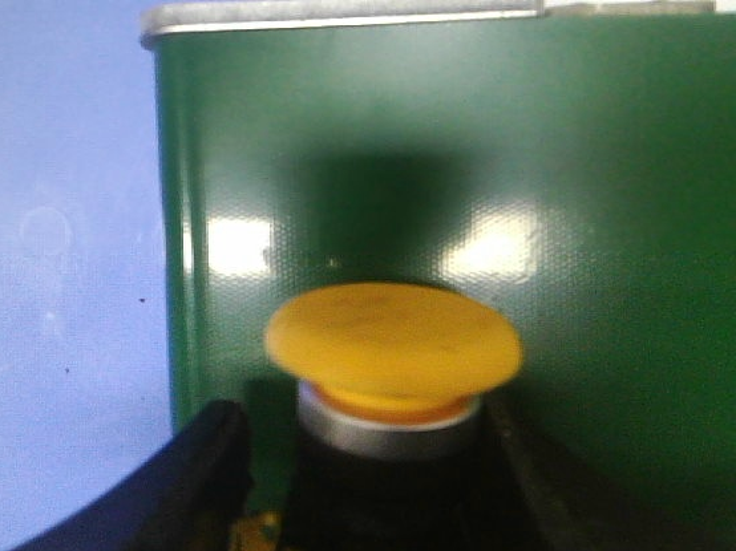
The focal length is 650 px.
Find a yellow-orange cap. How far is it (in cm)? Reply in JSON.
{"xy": [393, 352], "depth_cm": 10.6}
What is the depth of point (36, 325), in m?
0.205
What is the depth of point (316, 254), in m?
0.133
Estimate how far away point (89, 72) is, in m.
0.198
